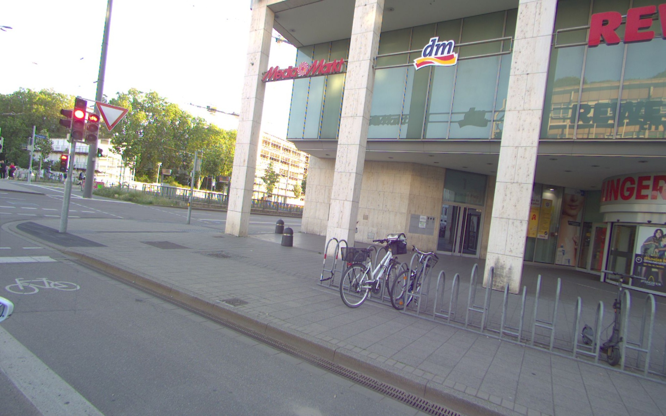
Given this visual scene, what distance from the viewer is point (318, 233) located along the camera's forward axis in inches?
750

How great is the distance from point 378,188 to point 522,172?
9155mm

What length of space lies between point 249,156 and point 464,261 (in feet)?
33.5

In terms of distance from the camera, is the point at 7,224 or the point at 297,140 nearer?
the point at 7,224

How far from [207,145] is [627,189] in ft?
262

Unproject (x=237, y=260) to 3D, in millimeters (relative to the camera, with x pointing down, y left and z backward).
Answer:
(1112, 2583, -9074)

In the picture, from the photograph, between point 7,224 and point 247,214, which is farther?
point 247,214

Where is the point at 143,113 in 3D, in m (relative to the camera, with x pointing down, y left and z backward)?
(-20.95, 40.30, -72.00)

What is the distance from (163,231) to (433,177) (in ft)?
40.1

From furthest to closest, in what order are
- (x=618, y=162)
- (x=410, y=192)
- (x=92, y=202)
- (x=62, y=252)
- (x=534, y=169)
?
(x=92, y=202)
(x=410, y=192)
(x=618, y=162)
(x=534, y=169)
(x=62, y=252)

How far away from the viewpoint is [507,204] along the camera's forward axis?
8930mm

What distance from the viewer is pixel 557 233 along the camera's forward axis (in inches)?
713

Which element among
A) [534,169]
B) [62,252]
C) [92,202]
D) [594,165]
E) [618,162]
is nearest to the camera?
[62,252]

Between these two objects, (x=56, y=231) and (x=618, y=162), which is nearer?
(x=56, y=231)

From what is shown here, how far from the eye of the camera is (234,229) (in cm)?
1418

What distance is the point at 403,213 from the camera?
1687 centimetres

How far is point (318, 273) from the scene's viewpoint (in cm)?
853

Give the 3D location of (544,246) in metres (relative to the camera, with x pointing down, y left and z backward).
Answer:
(1.70, -12.72, -20.72)

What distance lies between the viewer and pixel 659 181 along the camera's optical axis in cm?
1181

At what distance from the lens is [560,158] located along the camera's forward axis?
39.2 ft

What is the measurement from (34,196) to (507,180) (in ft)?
77.2

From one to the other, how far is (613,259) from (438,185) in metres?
8.95

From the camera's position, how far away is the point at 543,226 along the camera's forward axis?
17.9m
